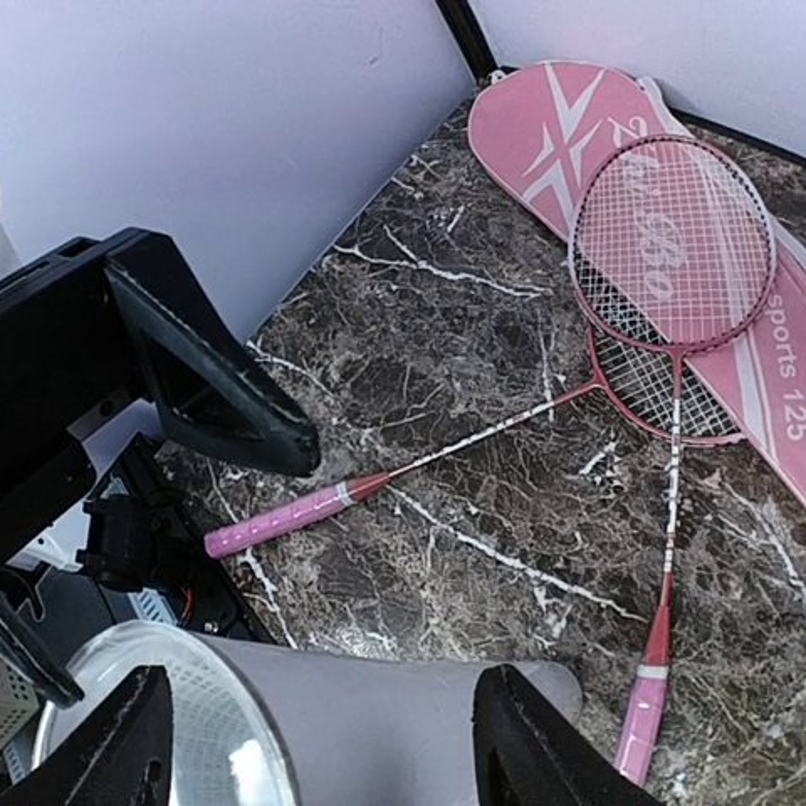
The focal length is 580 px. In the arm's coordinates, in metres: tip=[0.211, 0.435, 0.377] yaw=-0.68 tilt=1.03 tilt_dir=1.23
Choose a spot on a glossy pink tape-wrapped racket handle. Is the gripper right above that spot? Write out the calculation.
Glossy pink tape-wrapped racket handle: at (324, 502)
Spot straight below the gripper: (560, 674)
Offset right in the image ≈ -0.199 m
Offset up in the image ≈ 0.172 m
Image right, in the arm's axes = (cos(yaw), sin(yaw)) = (cos(-0.68), sin(-0.68)) = (0.778, -0.629)
Image up, in the arm's axes = (-sin(yaw), cos(yaw)) = (0.629, 0.778)
Move = offset right × image right + offset up × image up = -0.199 × (0.778, -0.629) + 0.172 × (0.629, 0.778) = (-0.047, 0.259) m
New position = tip + move = (0.211, 0.435) + (-0.047, 0.259) = (0.164, 0.694) m
Length of the move = √((-0.047)² + 0.259²) = 0.263 m
Lined up (within 0.02 m)? 0.263 ≥ 0.02, so no
